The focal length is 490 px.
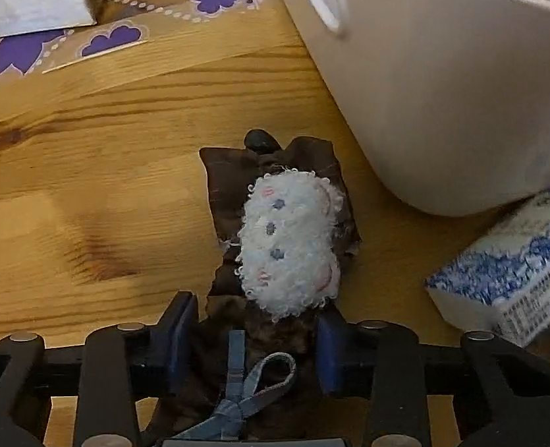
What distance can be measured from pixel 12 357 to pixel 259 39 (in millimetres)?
188

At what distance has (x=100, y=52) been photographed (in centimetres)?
23.4

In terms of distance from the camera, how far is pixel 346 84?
16.8 cm

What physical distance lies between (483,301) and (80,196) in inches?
6.40

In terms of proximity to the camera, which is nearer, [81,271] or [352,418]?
[352,418]

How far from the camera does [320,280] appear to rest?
127mm

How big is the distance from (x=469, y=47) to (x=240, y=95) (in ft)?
0.45

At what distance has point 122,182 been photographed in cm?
20.2

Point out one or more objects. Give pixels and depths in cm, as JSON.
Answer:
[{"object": "beige bin", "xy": [484, 98], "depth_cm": 10.4}, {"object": "brown pouch", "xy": [273, 327], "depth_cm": 12.6}, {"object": "blue-printed carton", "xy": [536, 255], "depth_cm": 13.0}, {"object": "table", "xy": [2, 217], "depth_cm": 20.1}]

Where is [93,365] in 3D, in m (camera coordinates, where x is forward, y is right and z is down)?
(0.085, -0.033, 0.027)

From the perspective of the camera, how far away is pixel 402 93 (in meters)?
0.12

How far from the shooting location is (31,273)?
18.9 centimetres

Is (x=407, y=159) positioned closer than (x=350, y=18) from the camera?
No

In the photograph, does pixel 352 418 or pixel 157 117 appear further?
pixel 157 117

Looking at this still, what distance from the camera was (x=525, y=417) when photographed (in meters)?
0.07

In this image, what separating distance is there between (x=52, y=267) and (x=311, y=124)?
124mm

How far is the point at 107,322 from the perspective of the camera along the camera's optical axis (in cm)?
17.8

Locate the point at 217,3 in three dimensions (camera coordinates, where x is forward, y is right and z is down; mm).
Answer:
(240, -30, -115)
